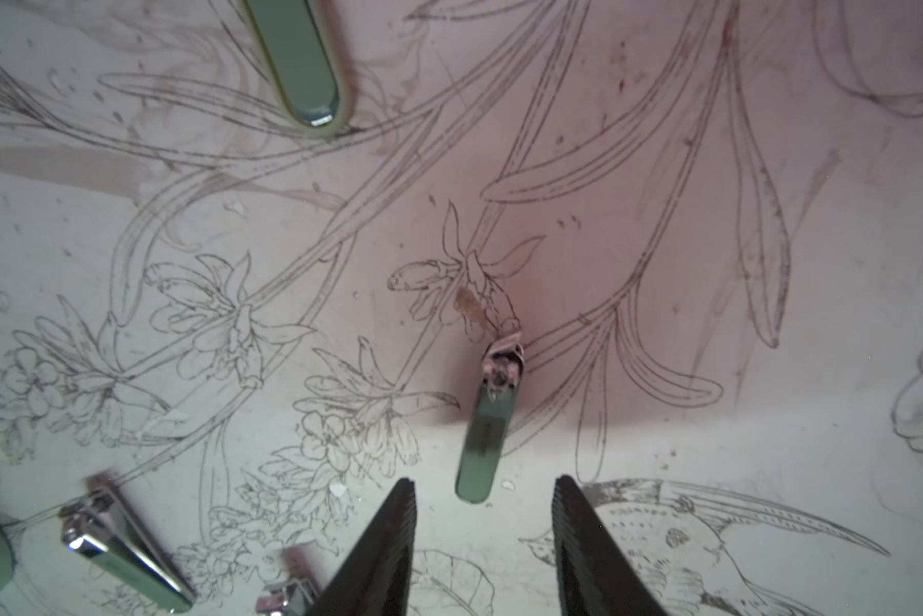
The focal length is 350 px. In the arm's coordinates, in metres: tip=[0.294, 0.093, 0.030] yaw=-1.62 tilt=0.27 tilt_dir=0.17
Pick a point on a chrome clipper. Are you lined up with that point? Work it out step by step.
Chrome clipper: pixel (124, 550)
Spot straight below the gripper: (489, 460)
Gap right in the picture ≈ -0.131 m
Gap up in the picture ≈ -0.040 m
Picture right, in the arm's axes = (cos(yaw), sin(yaw)) = (cos(-1.62), sin(-1.62)) = (-0.049, -0.999)
Picture up, in the arm's axes = (-sin(yaw), cos(yaw)) = (0.999, -0.049)
Move = gap right × picture right + gap up × picture up = -0.131 × (-0.049, -0.999) + (-0.040) × (0.999, -0.049) = (-0.034, 0.133) m
New position = tip + move = (0.294, 0.093) + (-0.034, 0.133) = (0.260, 0.226) m
Distance to move = √((-0.034)² + 0.133²) = 0.137 m
Lined up (within 0.02 m)? 0.137 ≥ 0.02, so no
